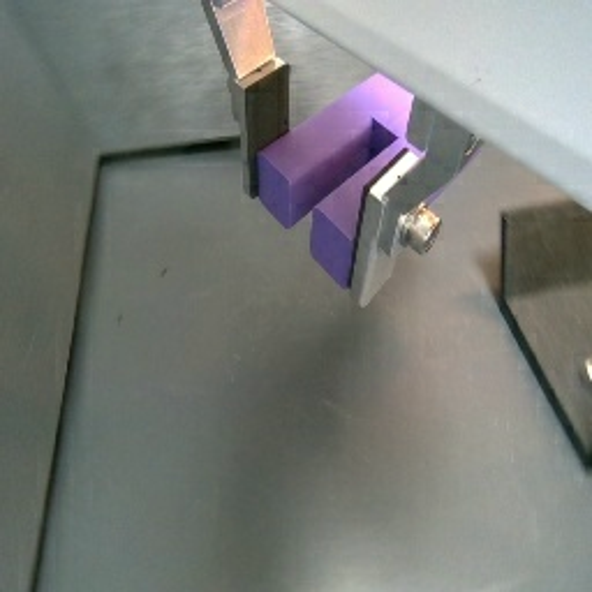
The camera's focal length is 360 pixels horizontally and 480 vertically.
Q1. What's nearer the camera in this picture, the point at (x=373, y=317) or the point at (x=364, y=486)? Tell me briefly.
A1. That would be the point at (x=364, y=486).

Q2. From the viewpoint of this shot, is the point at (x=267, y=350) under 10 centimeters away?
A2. No

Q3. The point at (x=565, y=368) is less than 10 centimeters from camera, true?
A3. No

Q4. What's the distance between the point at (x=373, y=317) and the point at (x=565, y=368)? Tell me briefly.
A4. Roughly 10.4 centimeters in a straight line.

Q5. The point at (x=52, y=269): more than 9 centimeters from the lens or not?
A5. Yes

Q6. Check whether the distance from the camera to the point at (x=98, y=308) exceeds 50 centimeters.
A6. No

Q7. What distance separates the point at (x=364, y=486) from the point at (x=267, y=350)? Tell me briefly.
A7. roughly 7.3 centimeters

